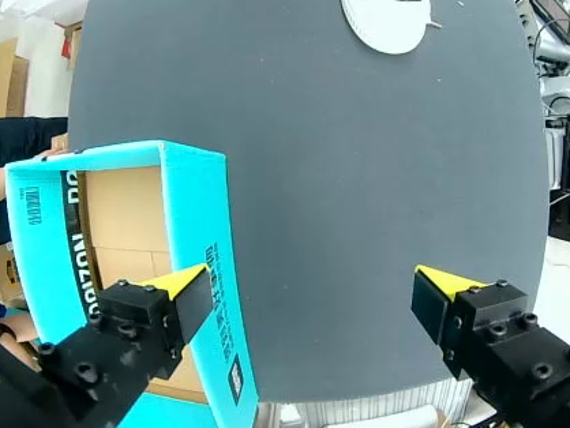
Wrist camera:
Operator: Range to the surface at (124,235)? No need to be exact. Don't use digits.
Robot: Thirty-four centimetres
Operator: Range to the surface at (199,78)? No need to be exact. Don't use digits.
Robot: Thirty-one centimetres
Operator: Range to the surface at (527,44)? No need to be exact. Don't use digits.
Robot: Twenty-six centimetres
